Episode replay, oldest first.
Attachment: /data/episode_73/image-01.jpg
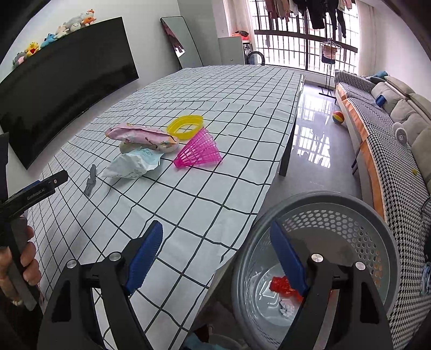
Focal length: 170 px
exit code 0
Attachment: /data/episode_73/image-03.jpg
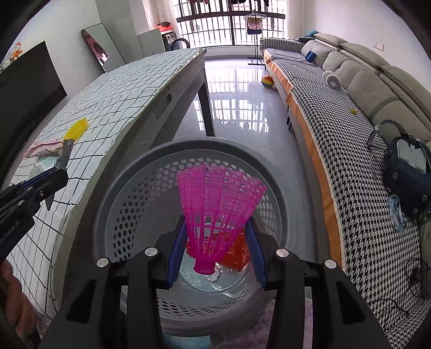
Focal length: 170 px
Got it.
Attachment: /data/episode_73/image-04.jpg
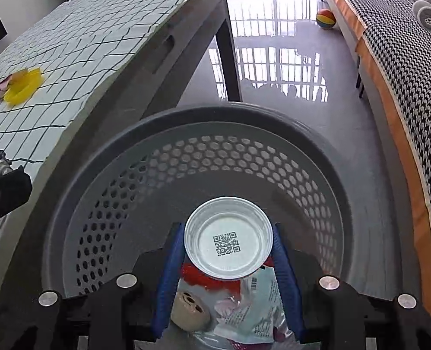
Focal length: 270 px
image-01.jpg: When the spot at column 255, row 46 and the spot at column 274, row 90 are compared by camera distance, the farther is the spot at column 255, row 46.
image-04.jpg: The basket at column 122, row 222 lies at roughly 29 cm from the camera.
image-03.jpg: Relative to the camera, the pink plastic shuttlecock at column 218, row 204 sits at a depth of 11 cm.
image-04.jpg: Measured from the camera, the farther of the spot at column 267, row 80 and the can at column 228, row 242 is the spot at column 267, row 80.
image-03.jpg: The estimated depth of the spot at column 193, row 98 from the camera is 60 cm.
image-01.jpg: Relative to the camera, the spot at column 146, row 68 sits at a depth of 144 cm.
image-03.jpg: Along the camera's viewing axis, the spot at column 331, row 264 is 6 cm out.
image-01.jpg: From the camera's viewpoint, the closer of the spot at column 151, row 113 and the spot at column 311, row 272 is the spot at column 311, row 272.
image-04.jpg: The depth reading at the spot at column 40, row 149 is 23 cm.
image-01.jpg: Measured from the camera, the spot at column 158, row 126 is 37 cm away.
